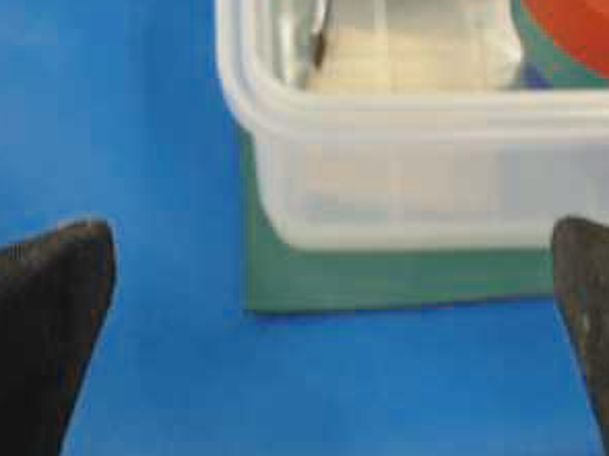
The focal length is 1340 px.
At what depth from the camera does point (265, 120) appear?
0.262m

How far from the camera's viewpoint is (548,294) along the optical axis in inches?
12.96

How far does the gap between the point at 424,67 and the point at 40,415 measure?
9.52 inches

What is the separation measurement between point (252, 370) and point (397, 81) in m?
0.090

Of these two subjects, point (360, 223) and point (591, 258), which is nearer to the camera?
point (591, 258)

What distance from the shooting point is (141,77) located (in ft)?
1.182

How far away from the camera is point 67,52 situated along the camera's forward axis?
36.4 centimetres

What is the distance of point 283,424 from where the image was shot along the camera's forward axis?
1.035 ft

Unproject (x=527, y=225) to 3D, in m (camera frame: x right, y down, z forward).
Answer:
(0.055, -0.001, 0.327)

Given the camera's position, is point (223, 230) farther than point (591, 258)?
Yes

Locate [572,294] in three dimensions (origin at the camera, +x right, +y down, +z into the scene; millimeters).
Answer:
(30, 7, 149)

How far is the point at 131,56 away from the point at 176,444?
0.110 metres

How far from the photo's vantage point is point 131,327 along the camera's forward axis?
32.7 centimetres

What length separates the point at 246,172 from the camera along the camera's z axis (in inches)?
13.63

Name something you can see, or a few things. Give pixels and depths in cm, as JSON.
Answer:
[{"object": "green mat", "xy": [521, 269], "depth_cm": 33.2}]

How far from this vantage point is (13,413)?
132mm

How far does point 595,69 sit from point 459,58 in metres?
0.079
